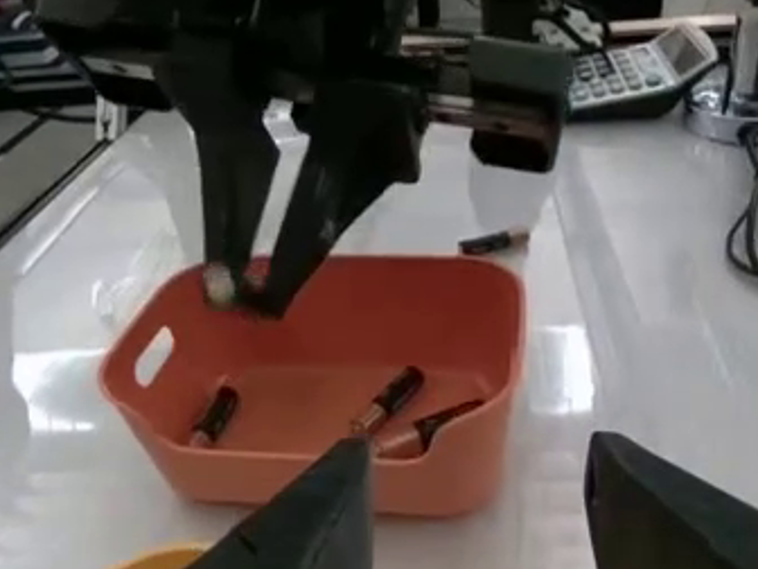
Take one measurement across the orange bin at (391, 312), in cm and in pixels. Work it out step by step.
Physical span ~ 15.8 cm
Opposite edges: (102, 380), (512, 388)
Span in pixels = sqrt((512 - 102)**2 + (388 - 380)**2) = 410 px
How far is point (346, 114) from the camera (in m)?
0.222
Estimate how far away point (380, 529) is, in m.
0.273
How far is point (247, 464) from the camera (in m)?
0.255
